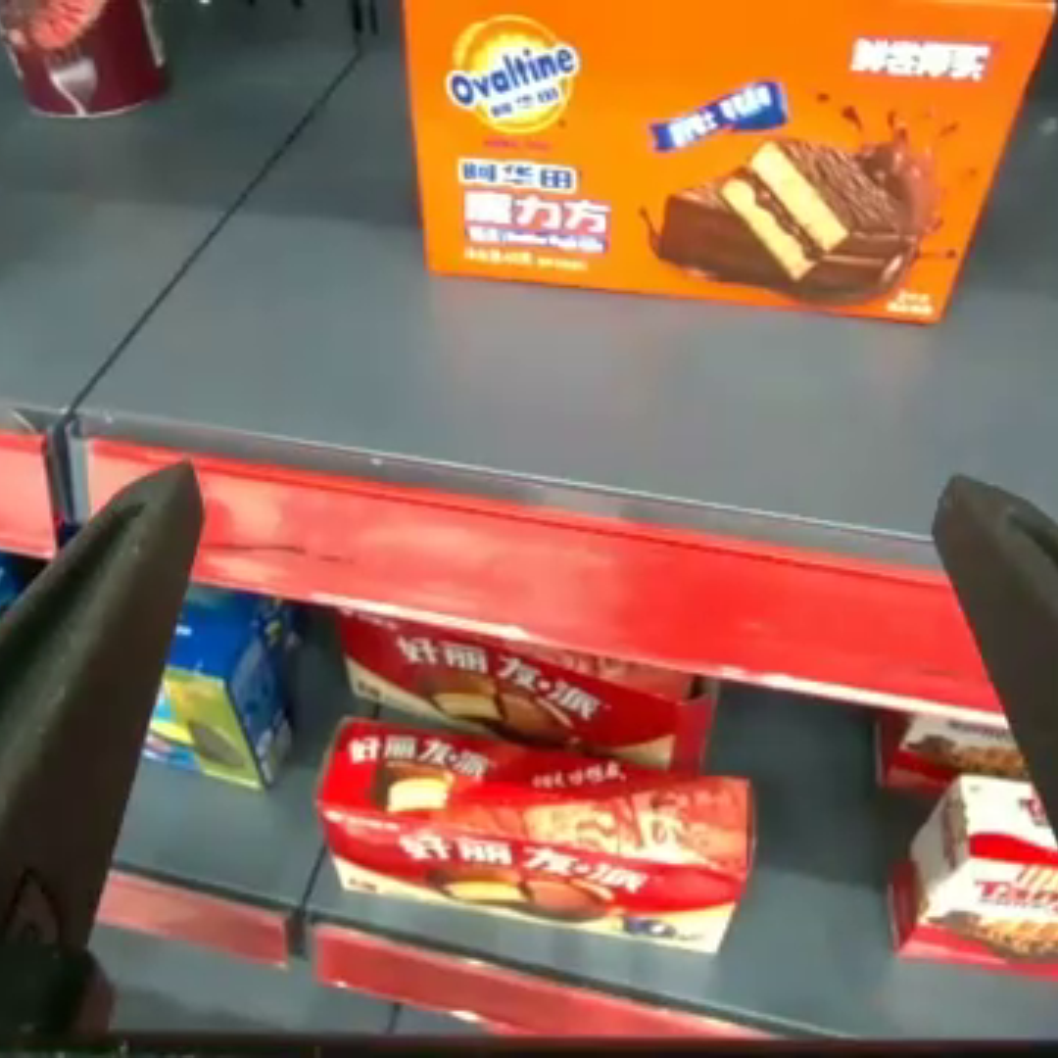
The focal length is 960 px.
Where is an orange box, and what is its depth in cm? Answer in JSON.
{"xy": [692, 148], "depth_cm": 29.4}
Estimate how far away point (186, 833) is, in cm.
63.8
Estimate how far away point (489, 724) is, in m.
0.673
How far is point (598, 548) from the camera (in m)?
0.269
